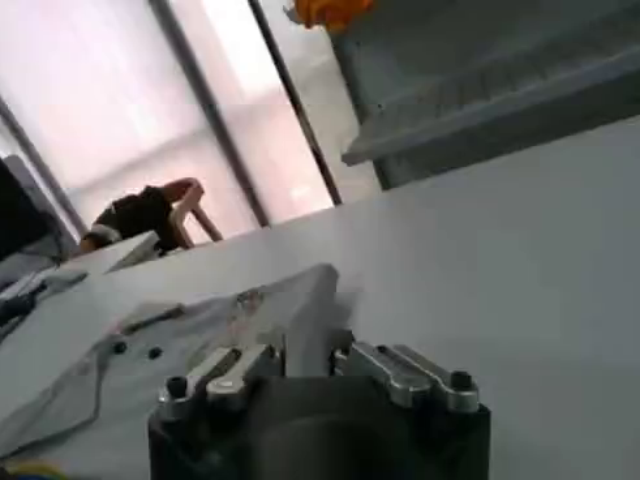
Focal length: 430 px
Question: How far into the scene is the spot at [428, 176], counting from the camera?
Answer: 1.44 m

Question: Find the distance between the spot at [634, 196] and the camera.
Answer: 0.33 m

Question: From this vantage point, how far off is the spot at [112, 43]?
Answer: 1.87 m

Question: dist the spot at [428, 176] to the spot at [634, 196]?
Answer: 1.13 m

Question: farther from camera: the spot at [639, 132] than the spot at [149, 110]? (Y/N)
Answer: N

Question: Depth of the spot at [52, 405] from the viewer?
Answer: 0.37 m

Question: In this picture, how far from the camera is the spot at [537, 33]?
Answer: 1.20 m

